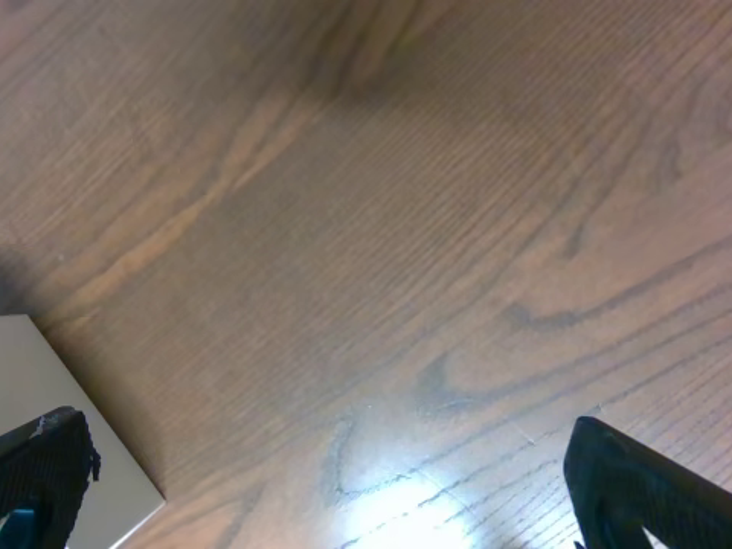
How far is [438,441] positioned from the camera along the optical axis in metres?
0.33

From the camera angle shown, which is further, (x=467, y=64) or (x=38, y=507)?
(x=467, y=64)

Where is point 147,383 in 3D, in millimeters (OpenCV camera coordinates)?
(-166, 83, 362)

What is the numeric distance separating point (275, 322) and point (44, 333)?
0.20 meters

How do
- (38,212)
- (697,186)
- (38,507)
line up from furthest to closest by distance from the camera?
(38,212), (697,186), (38,507)

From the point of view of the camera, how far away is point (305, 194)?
34.8 centimetres

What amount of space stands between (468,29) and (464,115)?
58mm

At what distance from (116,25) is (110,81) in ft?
0.15

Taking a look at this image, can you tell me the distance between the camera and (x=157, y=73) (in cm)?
36.6

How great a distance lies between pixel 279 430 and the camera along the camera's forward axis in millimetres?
347

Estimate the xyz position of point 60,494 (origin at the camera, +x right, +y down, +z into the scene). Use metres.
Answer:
(-0.055, 0.040, 0.084)

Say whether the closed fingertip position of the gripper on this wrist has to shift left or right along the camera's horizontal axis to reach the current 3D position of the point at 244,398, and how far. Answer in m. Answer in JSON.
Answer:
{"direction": "left", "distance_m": 0.079}

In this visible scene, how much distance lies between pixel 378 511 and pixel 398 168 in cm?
23.4

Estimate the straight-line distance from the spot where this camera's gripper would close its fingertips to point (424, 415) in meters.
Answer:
0.25

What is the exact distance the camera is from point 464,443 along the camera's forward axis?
331mm

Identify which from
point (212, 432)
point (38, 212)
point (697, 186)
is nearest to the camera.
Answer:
point (697, 186)

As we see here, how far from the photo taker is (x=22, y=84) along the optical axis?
1.254 feet

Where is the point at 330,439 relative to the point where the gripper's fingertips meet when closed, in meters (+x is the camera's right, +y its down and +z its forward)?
(-0.017, 0.080, 0.248)

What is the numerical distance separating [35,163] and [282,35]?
226 millimetres

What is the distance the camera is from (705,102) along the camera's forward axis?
0.32 metres

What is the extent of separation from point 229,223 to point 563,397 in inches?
10.00

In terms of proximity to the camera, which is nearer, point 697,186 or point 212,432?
point 697,186

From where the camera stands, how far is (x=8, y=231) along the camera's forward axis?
15.01 inches

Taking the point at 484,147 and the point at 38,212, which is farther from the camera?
the point at 38,212

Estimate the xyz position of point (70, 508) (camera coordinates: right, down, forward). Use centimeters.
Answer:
(-5.5, 4.4, 8.8)

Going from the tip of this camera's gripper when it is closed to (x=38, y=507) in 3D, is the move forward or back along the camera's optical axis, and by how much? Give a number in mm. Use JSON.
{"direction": "back", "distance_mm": 17}

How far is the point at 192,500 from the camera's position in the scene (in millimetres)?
355
